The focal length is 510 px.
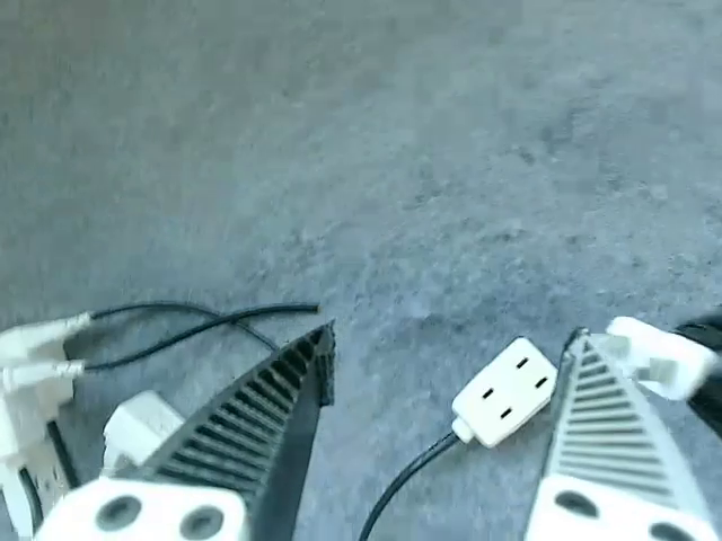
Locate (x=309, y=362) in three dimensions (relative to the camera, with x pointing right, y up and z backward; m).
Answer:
(-0.011, -0.020, -0.114)

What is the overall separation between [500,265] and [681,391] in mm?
126

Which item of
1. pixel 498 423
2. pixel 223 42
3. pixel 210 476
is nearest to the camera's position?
pixel 210 476

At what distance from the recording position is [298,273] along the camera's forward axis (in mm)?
284

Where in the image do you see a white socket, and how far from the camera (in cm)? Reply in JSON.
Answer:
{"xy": [505, 393], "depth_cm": 23.9}

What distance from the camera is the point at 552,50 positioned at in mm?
251

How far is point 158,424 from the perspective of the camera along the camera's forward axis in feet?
0.929

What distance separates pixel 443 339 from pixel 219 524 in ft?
0.662

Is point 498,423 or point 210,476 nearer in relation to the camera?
point 210,476

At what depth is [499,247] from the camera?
0.847ft

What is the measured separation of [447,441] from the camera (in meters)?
0.262

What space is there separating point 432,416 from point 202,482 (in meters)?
0.200

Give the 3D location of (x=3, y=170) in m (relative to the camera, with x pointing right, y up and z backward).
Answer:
(-0.233, 0.066, -0.333)

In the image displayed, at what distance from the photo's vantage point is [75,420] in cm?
32.2

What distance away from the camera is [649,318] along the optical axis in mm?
242

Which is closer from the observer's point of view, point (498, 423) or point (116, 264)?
point (498, 423)

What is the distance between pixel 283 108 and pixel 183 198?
0.080m

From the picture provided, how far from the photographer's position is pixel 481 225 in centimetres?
26.0
